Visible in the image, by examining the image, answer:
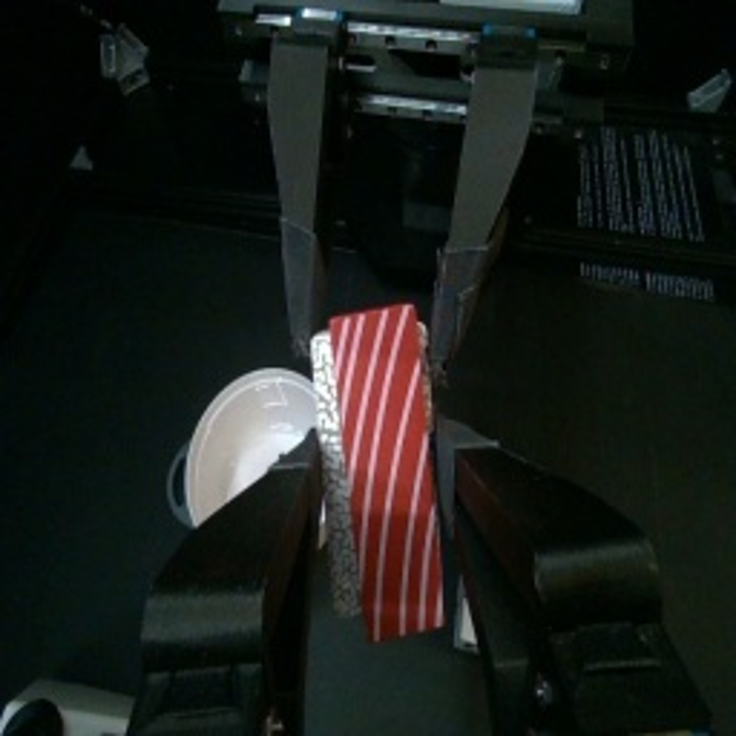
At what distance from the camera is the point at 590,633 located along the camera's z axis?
7.2 cm

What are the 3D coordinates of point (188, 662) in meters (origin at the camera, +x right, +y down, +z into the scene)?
(-0.028, 0.034, 0.069)

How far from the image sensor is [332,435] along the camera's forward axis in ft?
0.437

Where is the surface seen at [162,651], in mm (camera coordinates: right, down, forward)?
(-32, 32, 69)

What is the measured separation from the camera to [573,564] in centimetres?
7.3

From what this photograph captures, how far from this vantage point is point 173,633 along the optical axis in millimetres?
69

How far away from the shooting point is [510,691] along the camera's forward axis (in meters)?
0.100

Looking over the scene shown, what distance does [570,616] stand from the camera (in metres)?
0.072

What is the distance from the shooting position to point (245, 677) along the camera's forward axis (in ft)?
0.227

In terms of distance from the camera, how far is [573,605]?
7.2 centimetres

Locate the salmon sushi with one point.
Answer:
[383, 403]
